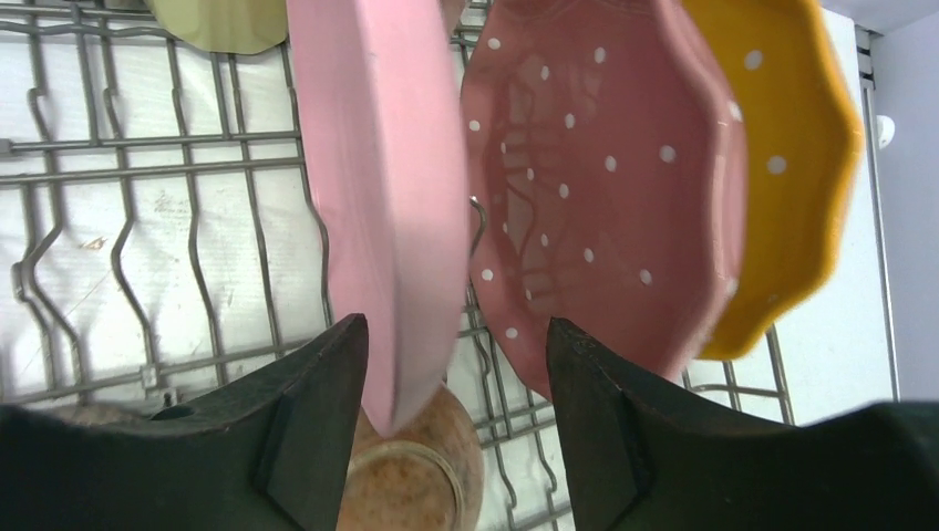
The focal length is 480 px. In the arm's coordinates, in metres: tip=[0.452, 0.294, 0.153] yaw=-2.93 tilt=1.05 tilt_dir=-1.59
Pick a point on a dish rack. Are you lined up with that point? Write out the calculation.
Dish rack: at (164, 235)
Spot straight below the gripper: (369, 325)
Error right in the image ≈ -0.108 m
Error up in the image ≈ 0.045 m
Image right, in the arm's axes = (cos(yaw), sin(yaw)) = (cos(-2.93), sin(-2.93)) = (-0.978, -0.210)
Image up, in the arm's axes = (-sin(yaw), cos(yaw)) = (0.210, -0.978)
Move = error right × image right + error up × image up = -0.108 × (-0.978, -0.210) + 0.045 × (0.210, -0.978) = (0.115, -0.021) m
Target = tip + move = (0.452, 0.294) + (0.115, -0.021) = (0.567, 0.273) m
Distance to move = √(0.115² + (-0.021)²) = 0.117 m
Lined up (within 0.02 m)? 0.117 ≥ 0.02, so no
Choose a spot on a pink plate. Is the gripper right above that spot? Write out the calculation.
Pink plate: at (608, 141)
Spot straight below the gripper: (369, 325)
Error right in the image ≈ 0.058 m
Error up in the image ≈ 0.067 m
Image right, in the arm's axes = (cos(yaw), sin(yaw)) = (cos(-2.93), sin(-2.93)) = (-0.978, -0.210)
Image up, in the arm's axes = (-sin(yaw), cos(yaw)) = (0.210, -0.978)
Move = error right × image right + error up × image up = 0.058 × (-0.978, -0.210) + 0.067 × (0.210, -0.978) = (-0.043, -0.078) m
Target = tip + move = (0.452, 0.294) + (-0.043, -0.078) = (0.409, 0.216) m
Distance to move = √((-0.043)² + (-0.078)²) = 0.089 m
Lined up (within 0.02 m)? 0.089 ≥ 0.02, so no
